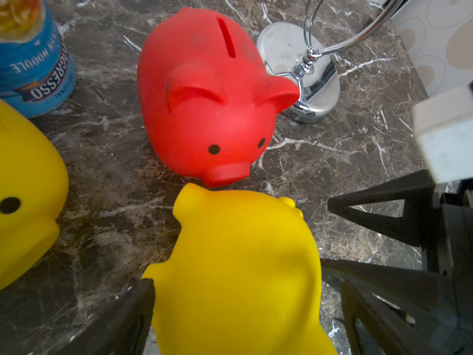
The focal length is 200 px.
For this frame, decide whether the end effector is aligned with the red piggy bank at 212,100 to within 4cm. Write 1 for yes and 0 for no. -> 0
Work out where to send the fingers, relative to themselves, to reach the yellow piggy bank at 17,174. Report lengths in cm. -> Left by 10.0cm, up by 5.0cm, forward by 1.6cm
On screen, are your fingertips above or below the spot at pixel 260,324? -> Above
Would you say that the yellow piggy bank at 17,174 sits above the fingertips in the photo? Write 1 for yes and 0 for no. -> 1
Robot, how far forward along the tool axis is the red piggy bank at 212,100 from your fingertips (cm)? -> 5.8cm
